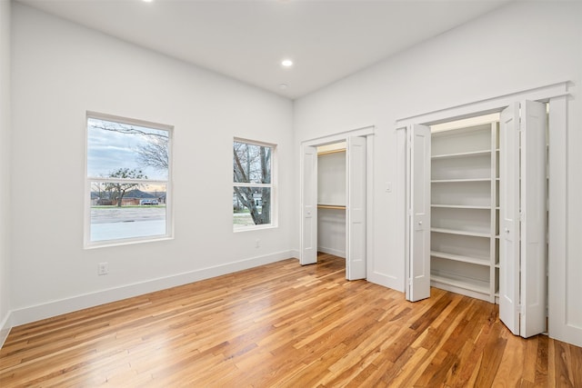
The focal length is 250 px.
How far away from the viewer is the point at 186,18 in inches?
106

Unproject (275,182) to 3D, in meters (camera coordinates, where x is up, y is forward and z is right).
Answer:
(0.23, 4.75, -0.30)

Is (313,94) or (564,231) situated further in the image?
(313,94)

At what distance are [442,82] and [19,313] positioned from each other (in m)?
5.06

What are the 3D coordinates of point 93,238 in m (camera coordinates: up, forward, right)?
(-0.52, 2.92, -2.31)

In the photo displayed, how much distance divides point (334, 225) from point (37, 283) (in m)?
4.39

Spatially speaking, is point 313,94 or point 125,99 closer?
point 125,99

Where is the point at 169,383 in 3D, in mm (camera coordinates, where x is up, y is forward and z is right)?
(-1271, 1677, -816)

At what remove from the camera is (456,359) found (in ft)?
6.34

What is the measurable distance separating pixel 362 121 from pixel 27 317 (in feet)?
14.8

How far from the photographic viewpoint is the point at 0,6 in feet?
6.94

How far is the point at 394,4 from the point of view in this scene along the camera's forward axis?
8.13ft

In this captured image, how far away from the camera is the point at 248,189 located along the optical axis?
4430mm

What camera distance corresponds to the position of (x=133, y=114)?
3.11 m

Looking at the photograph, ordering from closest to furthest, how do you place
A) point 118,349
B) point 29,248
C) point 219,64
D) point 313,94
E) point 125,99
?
point 118,349, point 29,248, point 125,99, point 219,64, point 313,94

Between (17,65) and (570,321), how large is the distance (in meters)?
5.55

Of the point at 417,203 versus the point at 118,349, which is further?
the point at 417,203

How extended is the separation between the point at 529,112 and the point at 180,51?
3.90 m

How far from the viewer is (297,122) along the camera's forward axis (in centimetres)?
485

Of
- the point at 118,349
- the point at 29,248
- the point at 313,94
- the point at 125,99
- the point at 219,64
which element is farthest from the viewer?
the point at 313,94

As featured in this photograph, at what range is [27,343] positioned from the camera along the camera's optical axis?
214 centimetres

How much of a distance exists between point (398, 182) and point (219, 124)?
2.78 meters

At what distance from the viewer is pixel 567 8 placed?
2156mm
